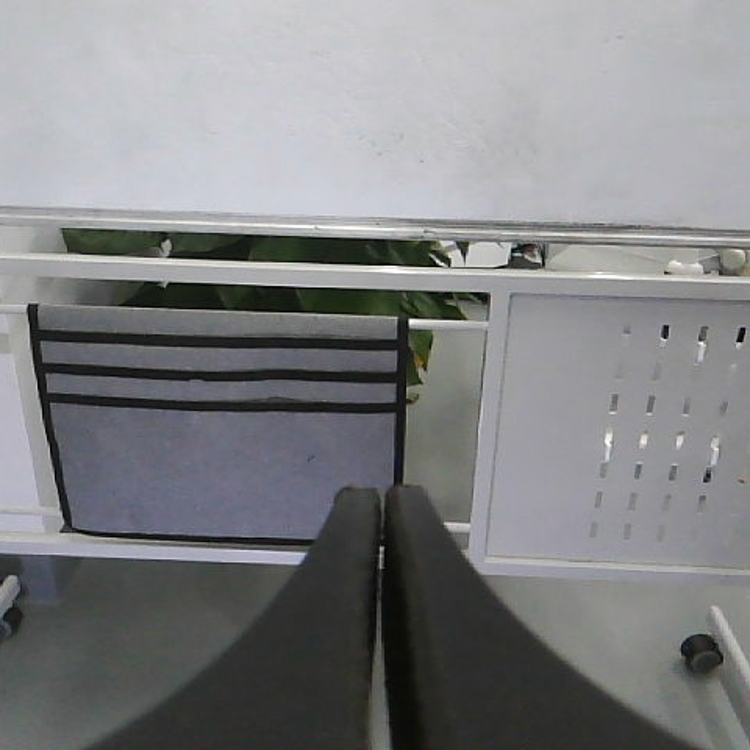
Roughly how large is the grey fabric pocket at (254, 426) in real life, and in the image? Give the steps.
Actual span ≈ 41.1 cm
Endpoints: (43, 419), (404, 432)
Span in pixels = √((404 - 43)² + (432 - 419)²) = 361 px
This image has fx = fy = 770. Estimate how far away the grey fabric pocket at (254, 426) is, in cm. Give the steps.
Depth = focal length · actual span / span in pixels = 770 · 41.1 / 361 = 87.7 cm
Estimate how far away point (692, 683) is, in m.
1.30
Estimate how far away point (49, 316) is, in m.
0.83
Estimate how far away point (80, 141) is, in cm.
76.3
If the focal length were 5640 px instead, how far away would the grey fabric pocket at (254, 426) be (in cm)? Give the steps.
Depth = focal length · actual span / span in pixels = 5640 · 41.1 / 361 = 642.1 cm
